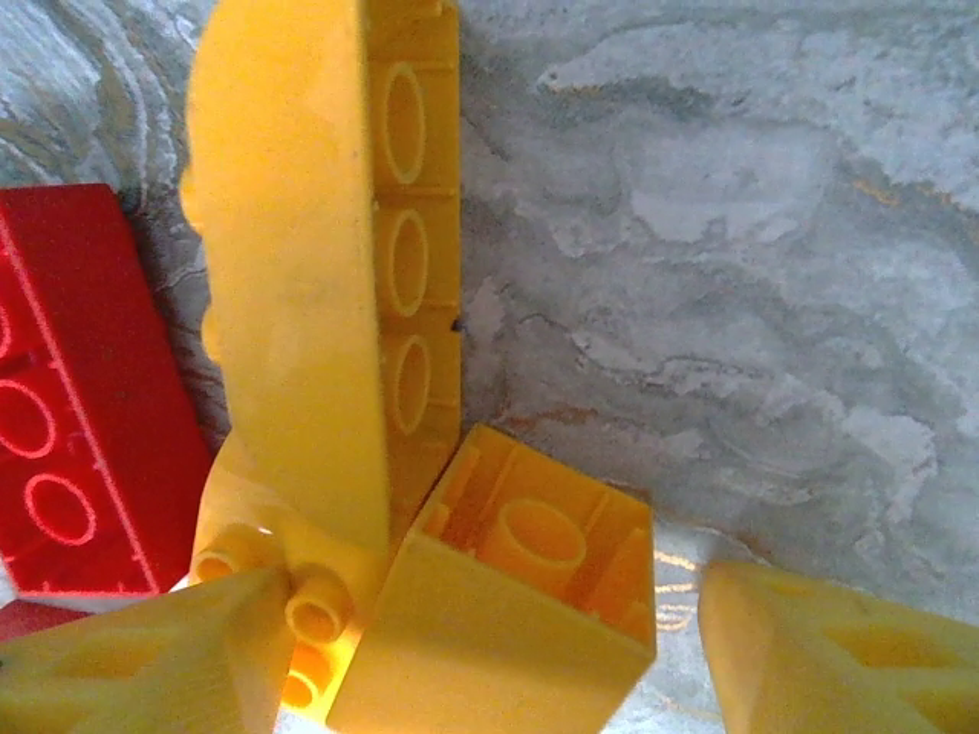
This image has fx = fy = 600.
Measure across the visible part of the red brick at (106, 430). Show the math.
Physical span ≈ 6.8 cm
Endpoints: (106, 185), (106, 598)
Span in the image = 598 − 185 = 413 px
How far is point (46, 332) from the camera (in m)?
0.08
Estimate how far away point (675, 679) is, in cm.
10.6
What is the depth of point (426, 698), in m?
0.08
